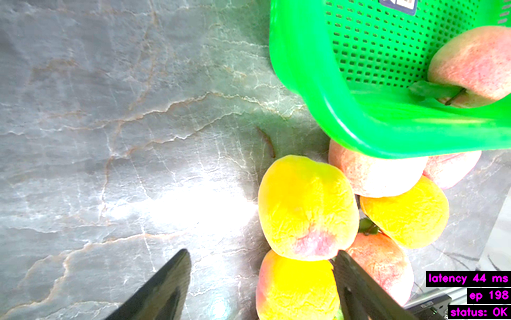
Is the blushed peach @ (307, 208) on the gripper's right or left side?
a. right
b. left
a.

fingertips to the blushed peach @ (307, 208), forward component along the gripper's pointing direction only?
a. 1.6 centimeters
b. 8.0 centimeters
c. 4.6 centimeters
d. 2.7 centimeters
d.

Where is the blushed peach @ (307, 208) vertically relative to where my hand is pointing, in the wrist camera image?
Up: 0.9 centimeters.

